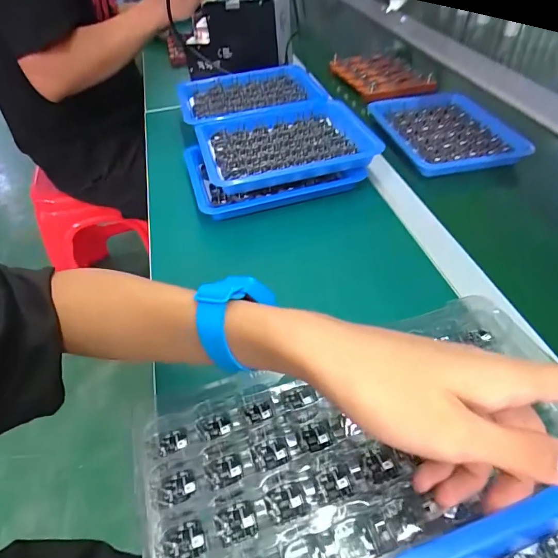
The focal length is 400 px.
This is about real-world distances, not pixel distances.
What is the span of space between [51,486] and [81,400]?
0.200 meters

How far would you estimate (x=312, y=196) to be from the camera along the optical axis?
0.500 meters

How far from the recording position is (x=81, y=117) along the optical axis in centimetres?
79.3

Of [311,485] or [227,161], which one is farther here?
[227,161]

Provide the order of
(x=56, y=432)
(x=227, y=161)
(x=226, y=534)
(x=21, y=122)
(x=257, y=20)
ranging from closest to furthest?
(x=226, y=534)
(x=227, y=161)
(x=257, y=20)
(x=21, y=122)
(x=56, y=432)

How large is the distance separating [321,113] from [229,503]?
1.582 ft

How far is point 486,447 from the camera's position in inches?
6.64

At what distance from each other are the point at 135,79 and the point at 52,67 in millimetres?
175

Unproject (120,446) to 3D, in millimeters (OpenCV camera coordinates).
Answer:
(-396, 421, 991)

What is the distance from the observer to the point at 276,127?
0.534 metres

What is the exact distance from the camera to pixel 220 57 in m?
0.681

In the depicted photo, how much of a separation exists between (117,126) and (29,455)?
801mm

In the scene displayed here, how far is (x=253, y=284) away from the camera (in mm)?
239

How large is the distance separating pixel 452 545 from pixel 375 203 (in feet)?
1.387

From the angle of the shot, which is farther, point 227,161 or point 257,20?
point 257,20

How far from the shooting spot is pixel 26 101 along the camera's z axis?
74.4cm

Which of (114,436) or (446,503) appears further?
(114,436)

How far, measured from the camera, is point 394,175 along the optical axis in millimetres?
507

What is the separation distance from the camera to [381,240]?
23.87 inches

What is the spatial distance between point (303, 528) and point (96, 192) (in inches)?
35.13

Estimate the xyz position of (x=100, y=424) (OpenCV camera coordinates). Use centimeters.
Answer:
(-45.6, 37.1, 101.0)

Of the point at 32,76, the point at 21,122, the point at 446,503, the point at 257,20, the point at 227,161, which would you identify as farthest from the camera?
the point at 21,122

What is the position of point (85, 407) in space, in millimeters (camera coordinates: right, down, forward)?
(-501, 331, 1022)
